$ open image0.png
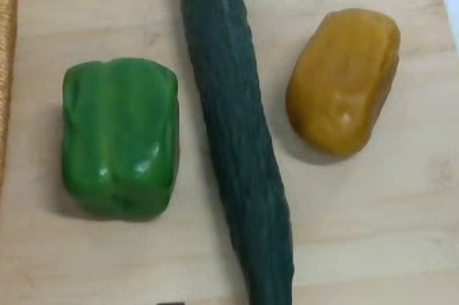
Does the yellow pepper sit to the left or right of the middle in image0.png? right
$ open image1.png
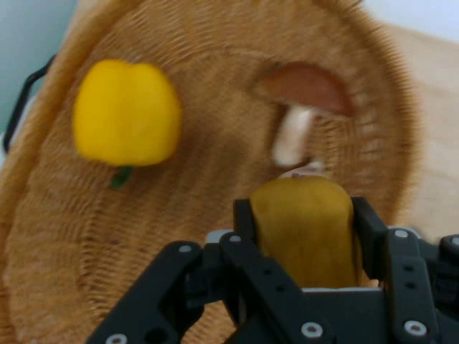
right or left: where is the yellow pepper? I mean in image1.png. left
